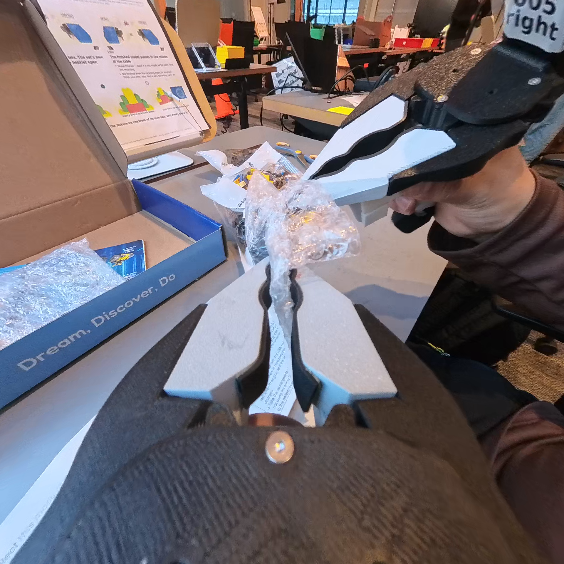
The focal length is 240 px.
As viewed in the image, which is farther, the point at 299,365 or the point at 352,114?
the point at 352,114

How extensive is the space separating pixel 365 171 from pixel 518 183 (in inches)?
4.70

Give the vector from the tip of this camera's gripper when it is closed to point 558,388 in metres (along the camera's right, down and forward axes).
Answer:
(1.069, 0.426, 0.761)

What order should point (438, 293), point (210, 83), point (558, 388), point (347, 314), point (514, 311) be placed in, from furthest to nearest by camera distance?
1. point (210, 83)
2. point (558, 388)
3. point (438, 293)
4. point (514, 311)
5. point (347, 314)

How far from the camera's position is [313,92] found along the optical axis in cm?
91.4

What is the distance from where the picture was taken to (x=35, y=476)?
178mm

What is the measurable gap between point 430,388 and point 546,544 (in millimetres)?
244

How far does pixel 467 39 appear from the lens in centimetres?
239.7

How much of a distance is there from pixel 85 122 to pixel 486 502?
0.546 meters

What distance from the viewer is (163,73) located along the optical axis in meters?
0.497

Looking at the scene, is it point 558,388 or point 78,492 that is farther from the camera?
point 558,388

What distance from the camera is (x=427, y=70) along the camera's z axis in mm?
156

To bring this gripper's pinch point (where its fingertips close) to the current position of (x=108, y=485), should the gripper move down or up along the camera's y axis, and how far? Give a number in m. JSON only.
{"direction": "down", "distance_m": 0.053}

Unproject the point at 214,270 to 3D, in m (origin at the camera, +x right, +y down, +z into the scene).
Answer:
(-0.097, -0.017, 0.339)

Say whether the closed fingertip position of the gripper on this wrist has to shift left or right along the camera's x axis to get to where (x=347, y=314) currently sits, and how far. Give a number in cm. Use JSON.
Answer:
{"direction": "right", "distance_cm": 2.5}

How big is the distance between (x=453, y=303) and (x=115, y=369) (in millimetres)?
837

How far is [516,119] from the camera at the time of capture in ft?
0.423

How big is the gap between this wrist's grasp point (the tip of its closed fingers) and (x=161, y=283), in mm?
189

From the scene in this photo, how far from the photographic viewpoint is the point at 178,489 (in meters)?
0.044

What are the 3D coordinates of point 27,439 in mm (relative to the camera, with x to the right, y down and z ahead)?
(-208, 129, 194)

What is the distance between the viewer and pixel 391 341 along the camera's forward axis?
0.079 m

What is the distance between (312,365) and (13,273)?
386 mm

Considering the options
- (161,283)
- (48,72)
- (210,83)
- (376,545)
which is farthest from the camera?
(210,83)

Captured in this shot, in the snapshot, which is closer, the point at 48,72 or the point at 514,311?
the point at 514,311

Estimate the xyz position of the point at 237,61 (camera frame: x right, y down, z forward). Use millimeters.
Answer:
(-337, -1671, 1794)

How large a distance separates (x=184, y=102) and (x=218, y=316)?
63.7 cm

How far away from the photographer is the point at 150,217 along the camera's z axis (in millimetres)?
422
